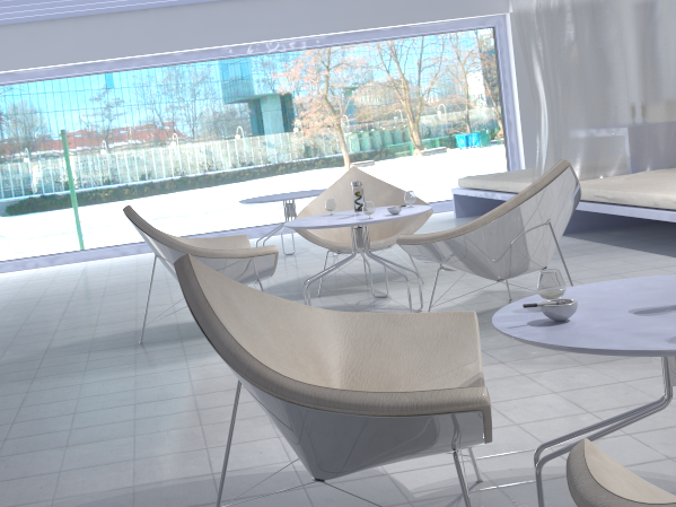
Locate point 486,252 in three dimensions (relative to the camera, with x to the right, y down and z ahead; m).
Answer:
(0.69, -0.01, 4.73)

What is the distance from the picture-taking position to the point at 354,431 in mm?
2133

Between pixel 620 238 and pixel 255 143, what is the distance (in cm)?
570

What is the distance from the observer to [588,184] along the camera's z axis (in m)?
7.33

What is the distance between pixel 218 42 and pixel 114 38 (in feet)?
3.42

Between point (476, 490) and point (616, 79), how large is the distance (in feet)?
19.0

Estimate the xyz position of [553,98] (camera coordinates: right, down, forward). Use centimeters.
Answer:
(165, -119, 783)

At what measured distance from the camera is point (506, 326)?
2.30 m

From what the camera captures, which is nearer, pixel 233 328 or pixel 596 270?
pixel 233 328

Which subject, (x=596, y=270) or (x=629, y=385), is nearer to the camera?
(x=629, y=385)

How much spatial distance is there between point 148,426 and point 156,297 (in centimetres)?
336

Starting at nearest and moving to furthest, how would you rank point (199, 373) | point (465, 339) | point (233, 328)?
point (233, 328) < point (465, 339) < point (199, 373)

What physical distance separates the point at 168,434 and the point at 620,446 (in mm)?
1568

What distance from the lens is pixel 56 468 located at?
3.37 m

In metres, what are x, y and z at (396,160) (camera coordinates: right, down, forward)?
(0.71, -1.14, 12.37)

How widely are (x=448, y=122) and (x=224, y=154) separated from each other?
280 centimetres

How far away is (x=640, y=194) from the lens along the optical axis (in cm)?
635

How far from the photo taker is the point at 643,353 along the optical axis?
1.97 meters

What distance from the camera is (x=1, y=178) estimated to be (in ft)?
37.6

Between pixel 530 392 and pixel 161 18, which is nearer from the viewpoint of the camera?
pixel 530 392

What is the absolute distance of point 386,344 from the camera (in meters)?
2.84

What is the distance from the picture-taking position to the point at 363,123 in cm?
1224

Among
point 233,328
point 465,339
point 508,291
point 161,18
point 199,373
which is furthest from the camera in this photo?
point 161,18
